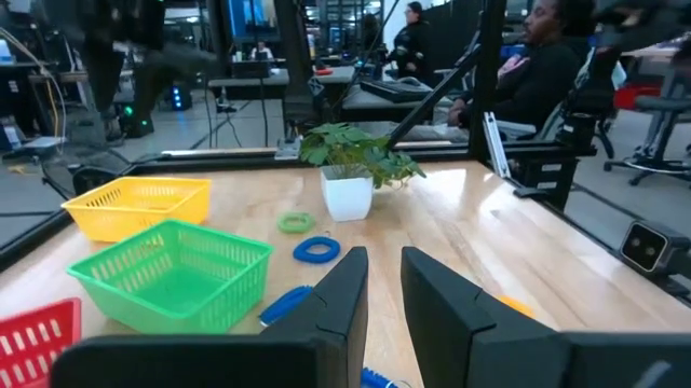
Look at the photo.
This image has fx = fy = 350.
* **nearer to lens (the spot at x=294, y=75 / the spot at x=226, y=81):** The spot at x=294, y=75.
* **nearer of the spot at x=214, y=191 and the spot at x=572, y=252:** The spot at x=572, y=252.
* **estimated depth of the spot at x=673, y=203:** 279 cm.
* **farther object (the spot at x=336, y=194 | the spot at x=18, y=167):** The spot at x=18, y=167.
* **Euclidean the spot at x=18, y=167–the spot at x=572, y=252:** 486 cm.
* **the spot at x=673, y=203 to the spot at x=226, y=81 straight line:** 347 cm.
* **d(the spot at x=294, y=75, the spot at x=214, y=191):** 26 cm.
